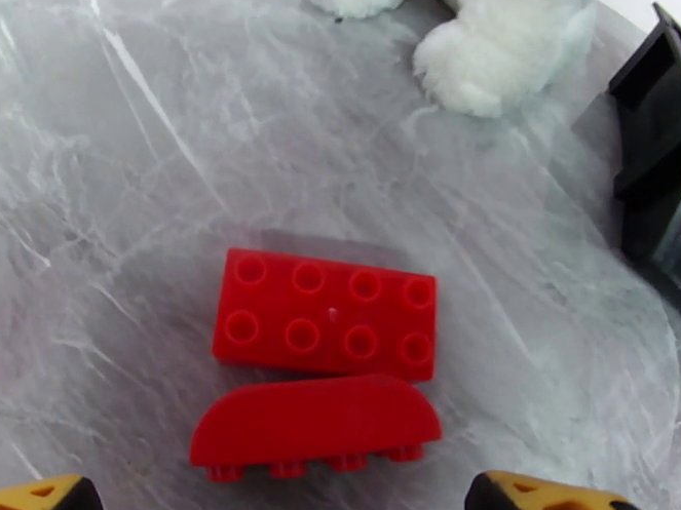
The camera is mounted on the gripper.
**Question:** Relative to the line the gripper points along, is the flat red brick seen at <324, 313> at most 40 millimeters off?
**Answer:** yes

**Question:** Picture-wise, is the curved red brick seen at <313, 427> up or down from the flat red brick seen at <324, 313>?
**Answer:** down

**Question:** Looking at this image, if the gripper moves 80 millimeters forward, will the fingertips stop short of the flat red brick seen at <324, 313>?
**Answer:** no

